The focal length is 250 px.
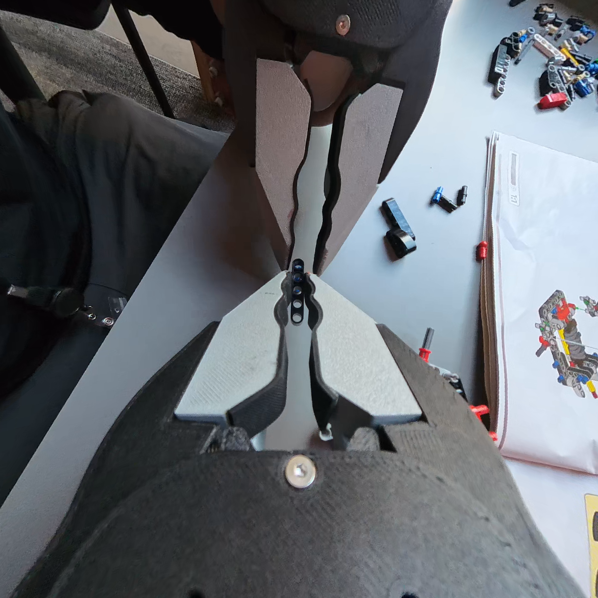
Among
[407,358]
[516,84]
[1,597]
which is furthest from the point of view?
[516,84]

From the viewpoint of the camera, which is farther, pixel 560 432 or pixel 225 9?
pixel 560 432

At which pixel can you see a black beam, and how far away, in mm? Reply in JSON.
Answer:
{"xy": [297, 301], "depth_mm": 143}

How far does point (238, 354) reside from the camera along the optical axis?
0.08 meters

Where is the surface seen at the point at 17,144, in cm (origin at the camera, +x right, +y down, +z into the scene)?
(-24.1, -13.2, 21.5)

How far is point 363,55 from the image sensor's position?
0.350ft

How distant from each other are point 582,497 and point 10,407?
46.9 centimetres

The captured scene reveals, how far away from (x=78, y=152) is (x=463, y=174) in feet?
1.32

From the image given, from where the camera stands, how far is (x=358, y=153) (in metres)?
0.12

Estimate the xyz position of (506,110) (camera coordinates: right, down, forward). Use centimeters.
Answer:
(19.5, -17.8, 23.6)

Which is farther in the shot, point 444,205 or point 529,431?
point 444,205

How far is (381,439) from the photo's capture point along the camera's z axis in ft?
0.20

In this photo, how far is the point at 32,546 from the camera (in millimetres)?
137

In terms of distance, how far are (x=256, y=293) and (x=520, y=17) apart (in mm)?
410

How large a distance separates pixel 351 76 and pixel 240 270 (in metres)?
0.13

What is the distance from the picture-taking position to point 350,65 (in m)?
0.13

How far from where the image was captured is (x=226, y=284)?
0.582ft

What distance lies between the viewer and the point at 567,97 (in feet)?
0.79
